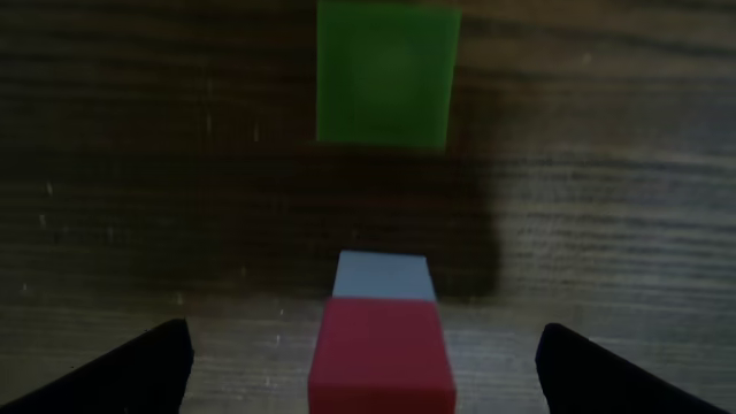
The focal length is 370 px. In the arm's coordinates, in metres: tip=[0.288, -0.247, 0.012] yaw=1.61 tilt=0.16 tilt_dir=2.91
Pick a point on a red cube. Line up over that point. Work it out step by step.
Red cube: at (382, 357)
Where the gripper would land: (362, 298)
Offset right in the picture ≈ 0.005 m
Offset up in the picture ≈ 0.016 m (as if seen from straight overhead; perspective puts the point's pixel below the landing spot)
Picture right, in the arm's axes = (cos(yaw), sin(yaw)) = (cos(1.61), sin(1.61)) = (-0.039, 0.999)
Picture up, in the arm's axes = (-sin(yaw), cos(yaw)) = (-0.999, -0.039)
Move = offset right * picture right + offset up * picture up = 0.005 * (-0.039, 0.999) + 0.016 * (-0.999, -0.039) = (-0.016, 0.004) m
Goal = tip + move = (0.288, -0.247) + (-0.016, 0.004) = (0.272, -0.243) m
Distance to move = sqrt((-0.016)^2 + 0.004^2) = 0.016 m
Already lined up (within 0.02 m)? 0.016 < 0.02, so yes
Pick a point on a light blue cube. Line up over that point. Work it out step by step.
Light blue cube: at (385, 276)
Where the gripper would land: (362, 298)
Offset right in the picture ≈ 0.007 m
Offset up in the picture ≈ 0.016 m
Picture right, in the arm's axes = (cos(yaw), sin(yaw)) = (cos(1.61), sin(1.61)) = (-0.039, 0.999)
Picture up, in the arm's axes = (-sin(yaw), cos(yaw)) = (-0.999, -0.039)
Move = offset right * picture right + offset up * picture up = 0.007 * (-0.039, 0.999) + 0.016 * (-0.999, -0.039) = (-0.016, 0.006) m
Goal = tip + move = (0.288, -0.247) + (-0.016, 0.006) = (0.272, -0.241) m
Distance to move = sqrt((-0.016)^2 + 0.006^2) = 0.017 m
Already lined up (within 0.02 m)? 0.017 < 0.02, so yes
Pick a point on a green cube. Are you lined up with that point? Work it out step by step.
Green cube: at (386, 73)
Where the gripper would land: (362, 298)
Offset right in the picture ≈ 0.006 m
Offset up in the picture ≈ 0.066 m
Picture right, in the arm's axes = (cos(yaw), sin(yaw)) = (cos(1.61), sin(1.61)) = (-0.039, 0.999)
Picture up, in the arm's axes = (-sin(yaw), cos(yaw)) = (-0.999, -0.039)
Move = offset right * picture right + offset up * picture up = 0.006 * (-0.039, 0.999) + 0.066 * (-0.999, -0.039) = (-0.066, 0.003) m
Goal = tip + move = (0.288, -0.247) + (-0.066, 0.003) = (0.222, -0.244) m
Distance to move = sqrt((-0.066)^2 + 0.003^2) = 0.066 m
Lined up (within 0.02 m)? 0.066 >= 0.02, so no
